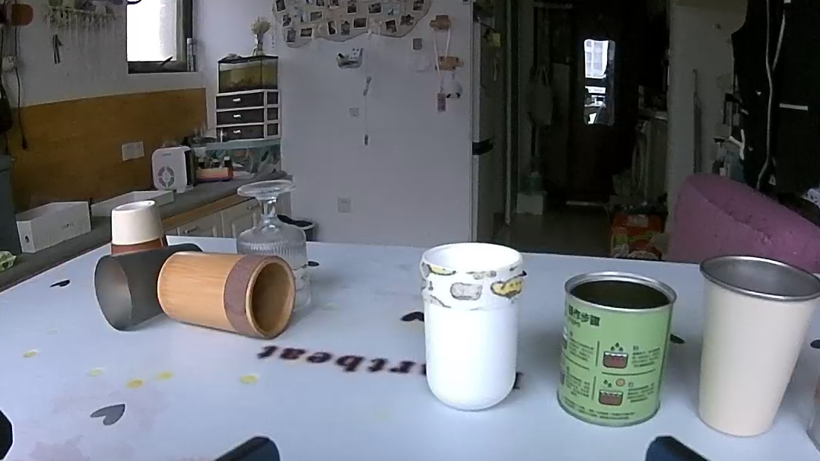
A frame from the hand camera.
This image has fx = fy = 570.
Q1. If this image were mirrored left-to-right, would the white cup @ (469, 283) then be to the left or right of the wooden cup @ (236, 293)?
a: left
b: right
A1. a

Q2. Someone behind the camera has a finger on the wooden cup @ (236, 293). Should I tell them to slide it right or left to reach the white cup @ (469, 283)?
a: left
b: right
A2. b

